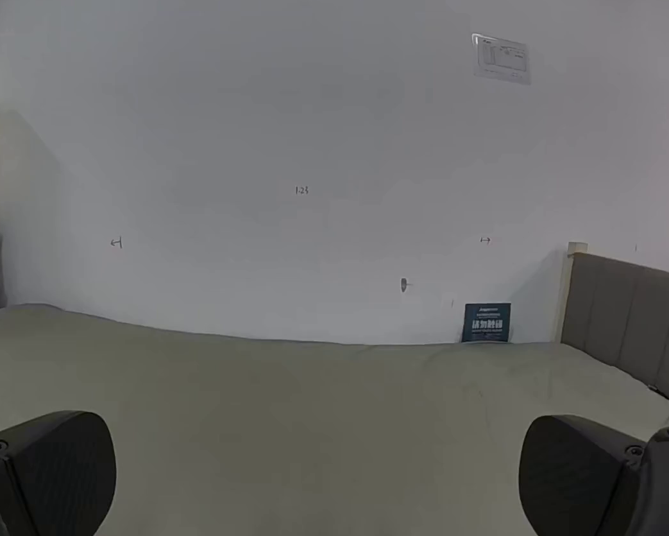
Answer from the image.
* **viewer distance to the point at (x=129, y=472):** 17.4 in
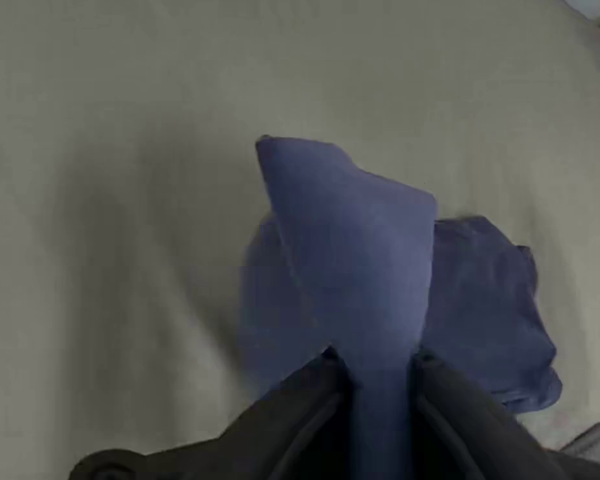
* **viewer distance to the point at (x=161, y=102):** 10.7 in
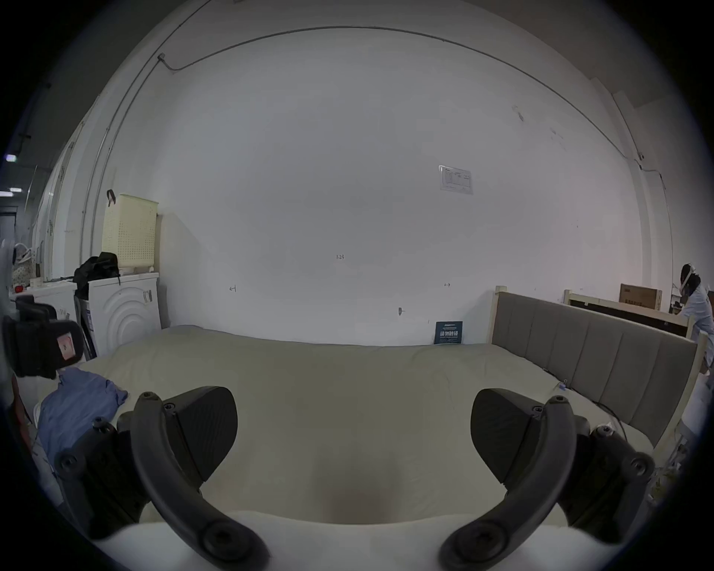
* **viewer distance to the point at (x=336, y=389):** 25.2 in
